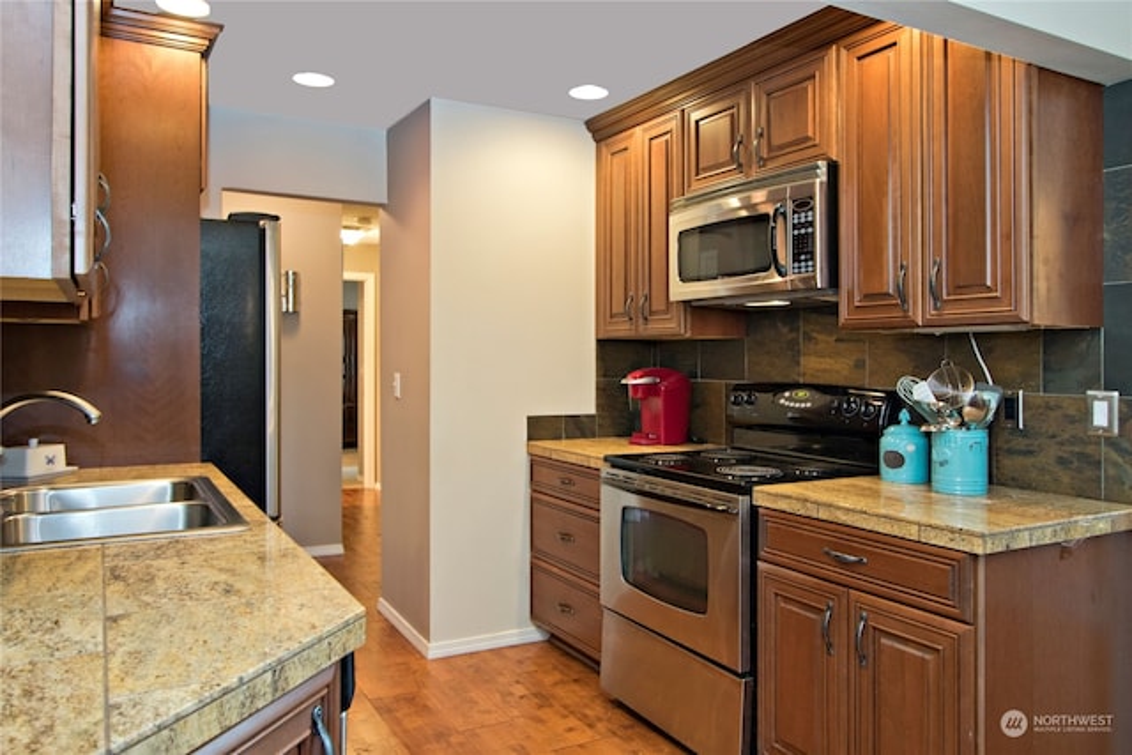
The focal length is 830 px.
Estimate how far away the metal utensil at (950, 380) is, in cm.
235.0
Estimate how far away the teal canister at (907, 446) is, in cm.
239.3
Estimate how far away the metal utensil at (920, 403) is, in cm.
234.6
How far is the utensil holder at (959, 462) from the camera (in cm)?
219.9
